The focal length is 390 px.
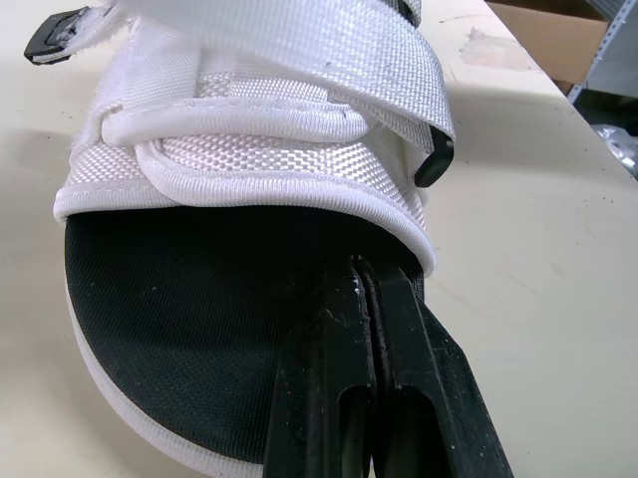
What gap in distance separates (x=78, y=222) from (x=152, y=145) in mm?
33

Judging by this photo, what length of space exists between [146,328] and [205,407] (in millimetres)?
23

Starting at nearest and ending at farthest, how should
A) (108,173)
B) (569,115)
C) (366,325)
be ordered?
(366,325) → (108,173) → (569,115)

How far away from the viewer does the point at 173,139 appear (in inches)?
3.30

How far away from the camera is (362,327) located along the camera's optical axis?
0.065 meters

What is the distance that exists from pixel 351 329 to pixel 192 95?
0.058 metres

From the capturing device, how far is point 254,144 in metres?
0.079

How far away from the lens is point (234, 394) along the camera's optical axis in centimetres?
8.1

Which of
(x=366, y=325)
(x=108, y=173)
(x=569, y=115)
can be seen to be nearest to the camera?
(x=366, y=325)

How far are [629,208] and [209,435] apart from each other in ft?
0.824

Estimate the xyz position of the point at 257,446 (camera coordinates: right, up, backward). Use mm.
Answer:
(-12, -40, -75)

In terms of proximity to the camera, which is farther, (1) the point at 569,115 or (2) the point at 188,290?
(1) the point at 569,115

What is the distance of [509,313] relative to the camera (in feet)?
0.520

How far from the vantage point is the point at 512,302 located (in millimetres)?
162

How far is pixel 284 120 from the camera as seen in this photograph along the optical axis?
0.078 metres

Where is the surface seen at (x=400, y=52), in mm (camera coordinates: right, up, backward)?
(19, 46, -92)

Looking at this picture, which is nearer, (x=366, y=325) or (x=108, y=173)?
(x=366, y=325)

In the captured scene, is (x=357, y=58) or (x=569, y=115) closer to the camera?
(x=357, y=58)

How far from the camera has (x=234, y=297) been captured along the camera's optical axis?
94 millimetres

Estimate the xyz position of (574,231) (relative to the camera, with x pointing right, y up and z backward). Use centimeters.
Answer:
(13.1, 0.6, -19.8)

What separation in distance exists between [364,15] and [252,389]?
0.087m

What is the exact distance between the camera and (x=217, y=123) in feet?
0.258

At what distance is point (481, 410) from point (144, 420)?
0.214ft
